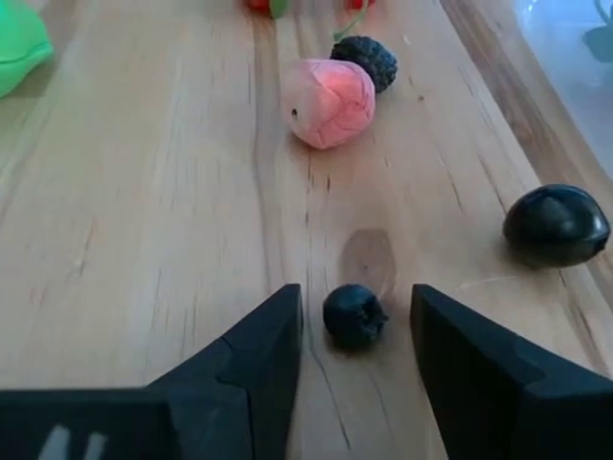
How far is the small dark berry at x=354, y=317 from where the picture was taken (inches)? The depth of the small dark berry at x=354, y=317 is 4 in.
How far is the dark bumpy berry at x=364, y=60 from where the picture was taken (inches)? The depth of the dark bumpy berry at x=364, y=60 is 6 in.
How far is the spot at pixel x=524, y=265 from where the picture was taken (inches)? The depth of the spot at pixel x=524, y=265 is 5 in.
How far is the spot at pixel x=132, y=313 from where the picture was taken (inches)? The depth of the spot at pixel x=132, y=313 is 4 in.
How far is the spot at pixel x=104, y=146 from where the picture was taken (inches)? The depth of the spot at pixel x=104, y=146 is 6 in.
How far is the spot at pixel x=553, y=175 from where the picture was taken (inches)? The depth of the spot at pixel x=553, y=175 is 6 in.
